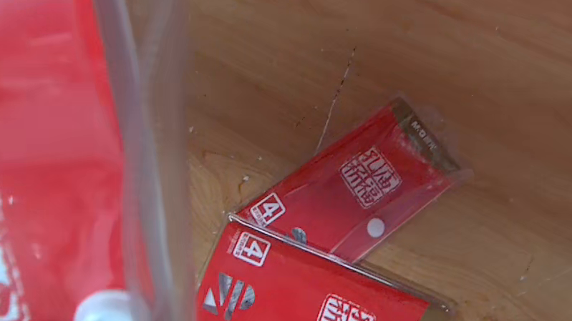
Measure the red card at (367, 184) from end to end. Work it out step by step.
Real size ≈ 13.2 cm
Edge pixels: (294, 238), (434, 137)
Size in the image = √((434 - 294)² + (238 - 137)²) = 173 px
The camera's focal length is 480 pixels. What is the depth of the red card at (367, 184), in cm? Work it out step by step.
Depth = focal length · real size / size in the image = 480 · 13.2 / 173 = 36.6 cm
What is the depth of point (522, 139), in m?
0.379
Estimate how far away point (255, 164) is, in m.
0.387
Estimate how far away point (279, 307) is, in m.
0.324
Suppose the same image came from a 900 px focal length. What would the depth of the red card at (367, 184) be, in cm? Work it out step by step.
Depth = focal length · real size / size in the image = 900 · 13.2 / 173 = 68.7 cm
